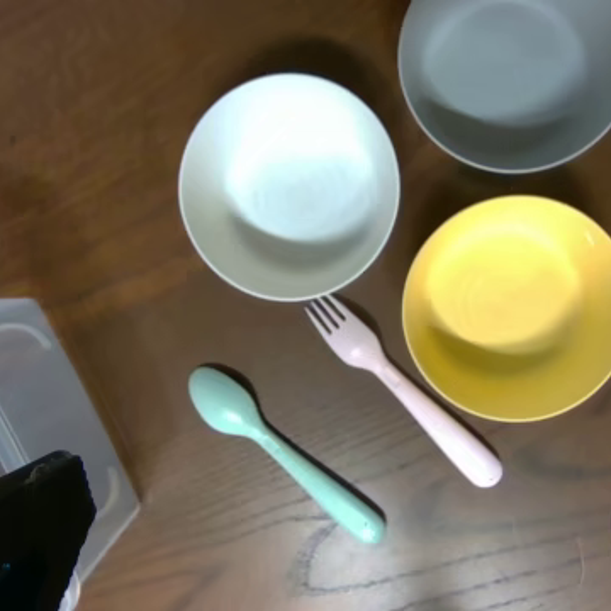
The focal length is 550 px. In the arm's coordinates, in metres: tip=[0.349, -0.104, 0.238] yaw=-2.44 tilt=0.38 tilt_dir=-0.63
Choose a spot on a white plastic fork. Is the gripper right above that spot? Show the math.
White plastic fork: pixel (347, 336)
Going straight down, the gripper lands at: (383, 334)
Error right in the image ≈ -0.022 m
Error up in the image ≈ -0.001 m
Image right, in the arm's axes = (cos(yaw), sin(yaw)) = (cos(-2.44), sin(-2.44)) = (-0.764, -0.645)
Image up, in the arm's axes = (-sin(yaw), cos(yaw)) = (0.645, -0.764)
Move = error right × image right + error up × image up = -0.022 × (-0.764, -0.645) + (-0.001) × (0.645, -0.764) = (0.016, 0.015) m
Goal = tip + move = (0.349, -0.104) + (0.016, 0.015) = (0.365, -0.089) m
Length of the move = √(0.016² + 0.015²) = 0.022 m
Lined up (within 0.02 m)? 0.022 ≥ 0.02, so no
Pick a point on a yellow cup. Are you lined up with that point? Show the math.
Yellow cup: pixel (516, 297)
Going straight down, the gripper lands at: (383, 334)
Error right in the image ≈ 0.080 m
Error up in the image ≈ 0.023 m
Image right, in the arm's axes = (cos(yaw), sin(yaw)) = (cos(-2.44), sin(-2.44)) = (-0.764, -0.645)
Image up, in the arm's axes = (-sin(yaw), cos(yaw)) = (0.645, -0.764)
Move = error right × image right + error up × image up = 0.080 × (-0.764, -0.645) + 0.023 × (0.645, -0.764) = (-0.046, -0.069) m
Goal = tip + move = (0.349, -0.104) + (-0.046, -0.069) = (0.303, -0.173) m
Length of the move = √((-0.046)² + (-0.069)²) = 0.083 m
Lined up (within 0.02 m)? 0.083 ≥ 0.02, so no
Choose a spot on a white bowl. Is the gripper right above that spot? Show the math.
White bowl: pixel (291, 163)
Going straight down, the gripper lands at: (383, 334)
Error right in the image ≈ -0.057 m
Error up in the image ≈ 0.104 m
Image right, in the arm's axes = (cos(yaw), sin(yaw)) = (cos(-2.44), sin(-2.44)) = (-0.764, -0.645)
Image up, in the arm's axes = (-sin(yaw), cos(yaw)) = (0.645, -0.764)
Move = error right × image right + error up × image up = -0.057 × (-0.764, -0.645) + 0.104 × (0.645, -0.764) = (0.111, -0.043) m
Goal = tip + move = (0.349, -0.104) + (0.111, -0.043) = (0.460, -0.147) m
Length of the move = √(0.111² + (-0.043)²) = 0.119 m
Lined up (within 0.02 m)? 0.119 ≥ 0.02, so no
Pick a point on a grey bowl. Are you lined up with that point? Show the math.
Grey bowl: pixel (516, 67)
Going straight down, the gripper lands at: (383, 334)
Error right in the image ≈ 0.075 m
Error up in the image ≈ 0.157 m
Image right, in the arm's axes = (cos(yaw), sin(yaw)) = (cos(-2.44), sin(-2.44)) = (-0.764, -0.645)
Image up, in the arm's axes = (-sin(yaw), cos(yaw)) = (0.645, -0.764)
Move = error right × image right + error up × image up = 0.075 × (-0.764, -0.645) + 0.157 × (0.645, -0.764) = (0.044, -0.168) m
Goal = tip + move = (0.349, -0.104) + (0.044, -0.168) = (0.393, -0.272) m
Length of the move = √(0.044² + (-0.168)²) = 0.174 m
Lined up (within 0.02 m)? 0.174 ≥ 0.02, so no
